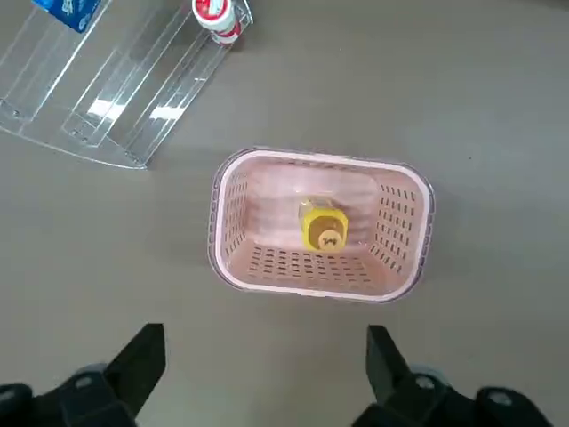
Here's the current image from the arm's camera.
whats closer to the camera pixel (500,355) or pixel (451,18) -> pixel (451,18)
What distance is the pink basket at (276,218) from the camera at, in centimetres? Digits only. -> 63.8
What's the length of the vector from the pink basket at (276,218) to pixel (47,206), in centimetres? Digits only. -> 42.4
